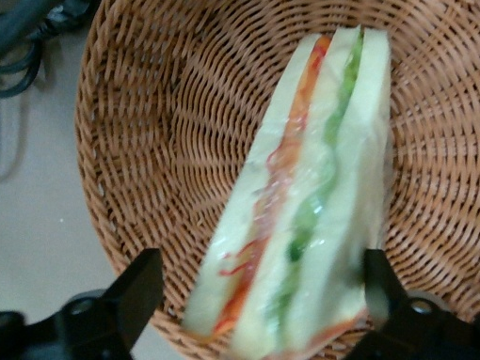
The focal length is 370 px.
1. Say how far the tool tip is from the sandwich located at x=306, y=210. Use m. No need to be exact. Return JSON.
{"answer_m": 0.04}
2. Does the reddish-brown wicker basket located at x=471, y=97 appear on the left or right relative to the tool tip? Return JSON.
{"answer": "right"}
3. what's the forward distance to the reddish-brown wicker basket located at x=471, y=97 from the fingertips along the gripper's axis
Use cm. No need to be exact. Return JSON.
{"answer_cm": 4}
